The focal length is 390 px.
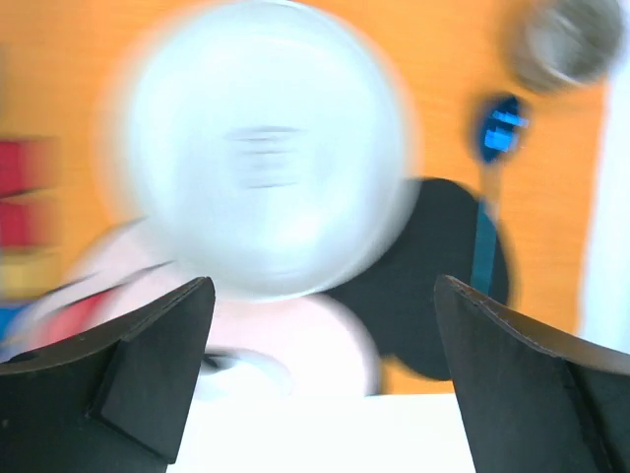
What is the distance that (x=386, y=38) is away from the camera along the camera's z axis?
10.69 inches

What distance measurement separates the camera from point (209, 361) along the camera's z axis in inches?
11.13

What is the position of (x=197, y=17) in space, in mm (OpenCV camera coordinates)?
(-78, -140, 242)

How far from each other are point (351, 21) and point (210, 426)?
1.029 feet

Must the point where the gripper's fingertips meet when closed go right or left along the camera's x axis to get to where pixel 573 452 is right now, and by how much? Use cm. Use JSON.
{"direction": "right", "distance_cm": 4.4}

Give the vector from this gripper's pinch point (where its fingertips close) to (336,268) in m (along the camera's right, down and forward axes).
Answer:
(0.010, 0.002, 0.115)

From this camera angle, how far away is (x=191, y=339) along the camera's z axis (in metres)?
0.125

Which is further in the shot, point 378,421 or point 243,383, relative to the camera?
point 378,421

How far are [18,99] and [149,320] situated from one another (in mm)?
237

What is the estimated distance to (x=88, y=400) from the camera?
72 mm

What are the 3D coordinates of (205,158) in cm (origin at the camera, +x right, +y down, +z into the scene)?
(-7.8, -5.4, 26.2)

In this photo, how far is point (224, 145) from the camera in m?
0.263

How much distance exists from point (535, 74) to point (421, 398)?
26.3 cm

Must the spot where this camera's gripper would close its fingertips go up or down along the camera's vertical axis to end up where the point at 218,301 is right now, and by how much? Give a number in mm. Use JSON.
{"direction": "down", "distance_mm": 27}

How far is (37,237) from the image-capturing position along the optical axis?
25.7cm

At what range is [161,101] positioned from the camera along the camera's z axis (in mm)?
251

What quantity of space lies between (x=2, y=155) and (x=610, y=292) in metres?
0.472

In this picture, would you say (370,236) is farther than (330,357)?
No

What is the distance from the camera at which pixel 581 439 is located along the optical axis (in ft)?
0.211

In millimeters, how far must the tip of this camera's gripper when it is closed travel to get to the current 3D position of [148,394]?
72

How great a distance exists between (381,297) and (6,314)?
26.4 centimetres

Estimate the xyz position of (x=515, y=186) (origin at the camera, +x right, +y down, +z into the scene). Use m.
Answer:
(0.153, -0.039, 0.299)

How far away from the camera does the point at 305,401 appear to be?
0.298m

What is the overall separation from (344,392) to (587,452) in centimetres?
25.2

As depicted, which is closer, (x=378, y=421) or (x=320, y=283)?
(x=320, y=283)
